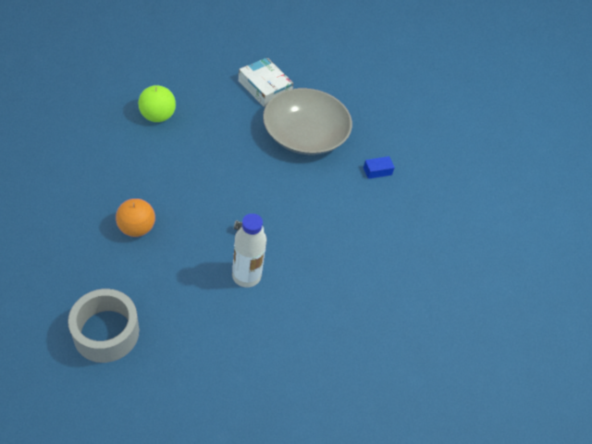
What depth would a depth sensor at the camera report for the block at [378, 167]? 1.25m.
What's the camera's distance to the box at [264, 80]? 1.35m.
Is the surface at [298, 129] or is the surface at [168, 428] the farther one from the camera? The surface at [298, 129].
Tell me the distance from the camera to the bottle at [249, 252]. 1.01m.
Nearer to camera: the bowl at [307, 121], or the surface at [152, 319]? The surface at [152, 319].
